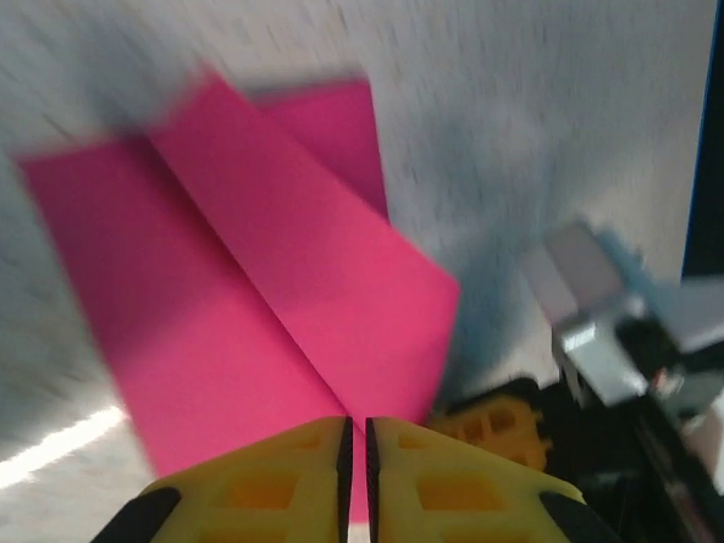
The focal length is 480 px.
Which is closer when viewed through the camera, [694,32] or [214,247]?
[214,247]

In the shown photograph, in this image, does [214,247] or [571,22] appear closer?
[214,247]

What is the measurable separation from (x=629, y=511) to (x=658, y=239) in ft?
1.258

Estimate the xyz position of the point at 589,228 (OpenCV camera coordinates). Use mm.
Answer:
(67, -13, 141)

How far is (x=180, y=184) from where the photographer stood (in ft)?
0.352

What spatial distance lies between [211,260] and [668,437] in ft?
0.494

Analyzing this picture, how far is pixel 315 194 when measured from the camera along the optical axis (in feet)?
0.430

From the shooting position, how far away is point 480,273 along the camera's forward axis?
0.709ft

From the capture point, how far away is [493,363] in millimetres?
242

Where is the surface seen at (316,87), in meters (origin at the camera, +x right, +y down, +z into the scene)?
(-0.013, -0.051, 0.131)

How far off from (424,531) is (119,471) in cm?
8.4

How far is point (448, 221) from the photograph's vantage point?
0.189 metres

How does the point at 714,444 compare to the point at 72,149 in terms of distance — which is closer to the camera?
the point at 72,149

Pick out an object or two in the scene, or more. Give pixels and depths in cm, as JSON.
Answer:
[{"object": "folded pink paper", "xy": [267, 291], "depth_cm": 12.8}]

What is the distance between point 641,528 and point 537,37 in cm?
20.1

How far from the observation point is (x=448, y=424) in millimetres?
191

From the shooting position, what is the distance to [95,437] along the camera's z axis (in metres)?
0.103

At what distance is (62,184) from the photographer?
0.296 feet
